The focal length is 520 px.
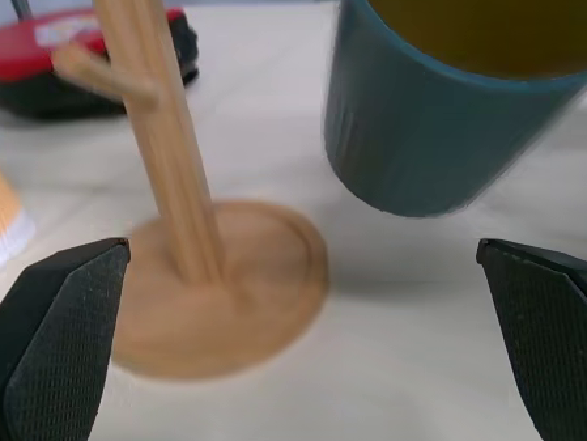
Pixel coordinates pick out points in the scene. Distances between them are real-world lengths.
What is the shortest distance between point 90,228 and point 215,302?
5.17 inches

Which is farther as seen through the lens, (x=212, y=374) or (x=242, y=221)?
(x=242, y=221)

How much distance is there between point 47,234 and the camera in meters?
0.330

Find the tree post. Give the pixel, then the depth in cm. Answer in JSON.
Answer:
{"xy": [154, 101], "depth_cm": 20.2}

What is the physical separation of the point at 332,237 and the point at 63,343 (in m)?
0.232

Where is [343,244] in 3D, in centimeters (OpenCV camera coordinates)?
(2.7, 1.3, 28.9)

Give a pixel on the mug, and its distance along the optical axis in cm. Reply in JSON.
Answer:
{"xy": [466, 75], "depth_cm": 12.2}

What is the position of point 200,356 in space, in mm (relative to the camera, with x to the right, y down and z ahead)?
(-41, 59, 224)

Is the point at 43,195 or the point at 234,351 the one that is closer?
the point at 234,351

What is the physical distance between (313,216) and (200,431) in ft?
0.490

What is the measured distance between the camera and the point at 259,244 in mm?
280

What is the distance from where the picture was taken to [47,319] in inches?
2.59

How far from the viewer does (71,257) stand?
8.2 cm

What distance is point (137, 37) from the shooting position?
18.9 centimetres

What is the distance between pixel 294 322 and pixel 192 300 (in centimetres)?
5.1

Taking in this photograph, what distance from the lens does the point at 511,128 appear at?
139 mm

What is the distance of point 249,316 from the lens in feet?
0.780

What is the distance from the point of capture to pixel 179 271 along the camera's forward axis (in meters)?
0.256

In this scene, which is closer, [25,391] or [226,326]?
[25,391]
